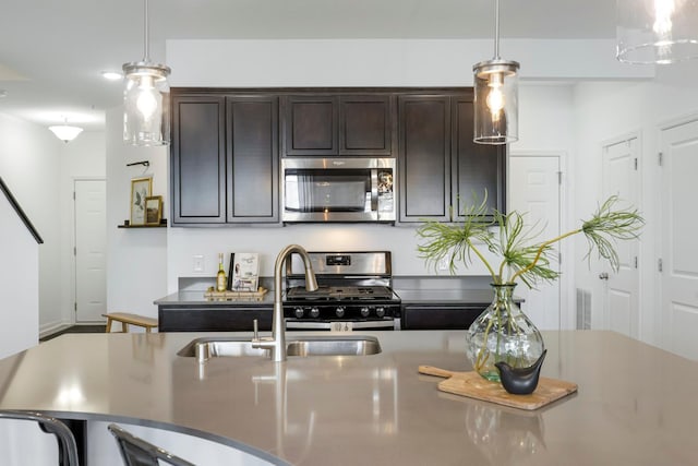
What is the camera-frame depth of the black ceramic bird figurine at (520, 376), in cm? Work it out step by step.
Edges: (494, 365), (547, 351)
Physical size parallel to the image plane: about 14.3 cm
Size in the image = sqrt((547 - 494)^2 + (365 - 351)^2) = 55 px
Focal length: about 590 px
Distance = focal length * physical size / size in the image = 590 * 14.3 / 55 = 153.4 cm
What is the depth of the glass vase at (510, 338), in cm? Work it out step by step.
Edges: (491, 284), (532, 365)
Physical size parallel to the image plane: about 25.3 cm
Size in the image = sqrt((532 - 491)^2 + (365 - 284)^2) = 91 px
Distance = focal length * physical size / size in the image = 590 * 25.3 / 91 = 164.0 cm
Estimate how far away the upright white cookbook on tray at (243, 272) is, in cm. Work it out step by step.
Edges: (243, 252), (243, 292)
Physical size parallel to the image plane: about 27.9 cm
Size in the image = 292 - 252 = 40 px
Distance = focal length * physical size / size in the image = 590 * 27.9 / 40 = 411.5 cm
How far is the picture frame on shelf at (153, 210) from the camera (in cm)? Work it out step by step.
Edges: (153, 195), (153, 224)
Physical size parallel to the image plane: about 30.6 cm
Size in the image = 224 - 195 = 29 px
Distance = focal length * physical size / size in the image = 590 * 30.6 / 29 = 622.6 cm
